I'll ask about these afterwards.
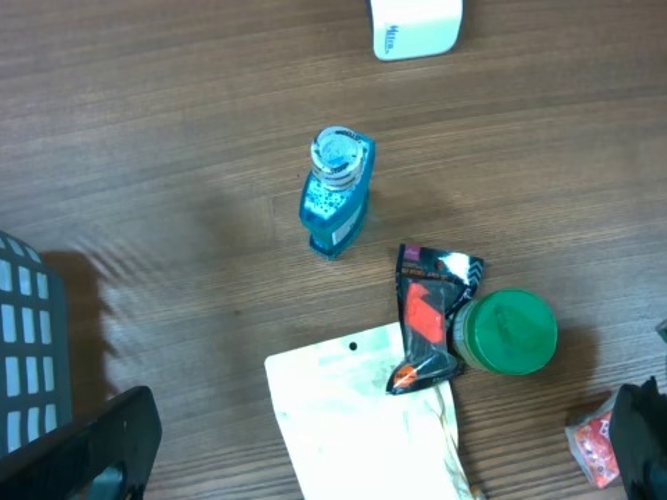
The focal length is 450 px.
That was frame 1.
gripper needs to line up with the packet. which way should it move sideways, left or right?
Right
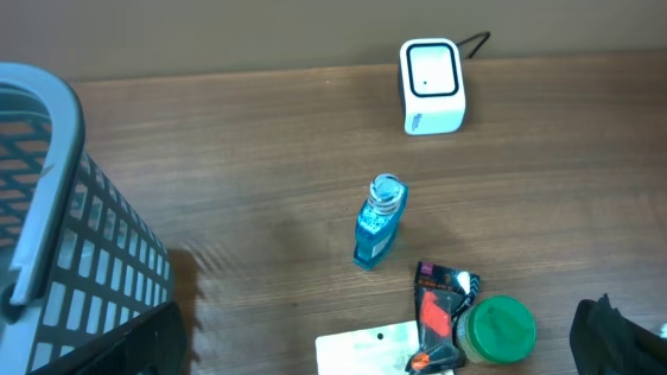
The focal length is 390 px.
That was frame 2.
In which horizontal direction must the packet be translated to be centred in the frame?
Left
